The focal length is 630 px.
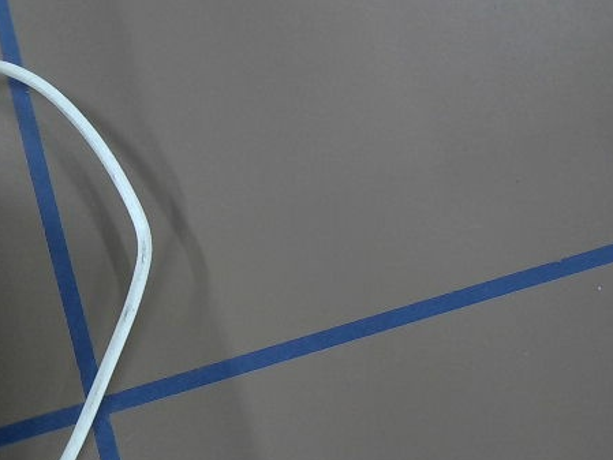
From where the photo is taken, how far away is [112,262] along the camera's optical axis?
1.174 feet

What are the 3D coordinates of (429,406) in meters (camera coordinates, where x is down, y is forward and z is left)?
(0.097, 0.346, -0.068)

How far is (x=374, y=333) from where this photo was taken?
353 mm

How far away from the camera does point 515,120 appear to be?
375 mm

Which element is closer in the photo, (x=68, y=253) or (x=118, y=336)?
(x=118, y=336)

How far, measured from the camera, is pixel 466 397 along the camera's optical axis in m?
0.35

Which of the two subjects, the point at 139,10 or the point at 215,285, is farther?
the point at 139,10

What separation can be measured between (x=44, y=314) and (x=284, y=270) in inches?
5.31

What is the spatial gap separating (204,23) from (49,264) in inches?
6.54

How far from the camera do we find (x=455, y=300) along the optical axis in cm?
35.6

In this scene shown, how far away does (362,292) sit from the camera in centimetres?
35.6

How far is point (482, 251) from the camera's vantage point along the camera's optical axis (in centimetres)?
36.1

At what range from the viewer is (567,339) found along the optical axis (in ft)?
1.16

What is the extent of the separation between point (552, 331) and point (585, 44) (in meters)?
0.17

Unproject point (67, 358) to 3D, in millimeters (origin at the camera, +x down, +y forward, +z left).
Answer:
(71, 348, 131)

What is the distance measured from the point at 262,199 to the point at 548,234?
0.17 meters

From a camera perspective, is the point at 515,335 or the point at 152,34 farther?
the point at 152,34
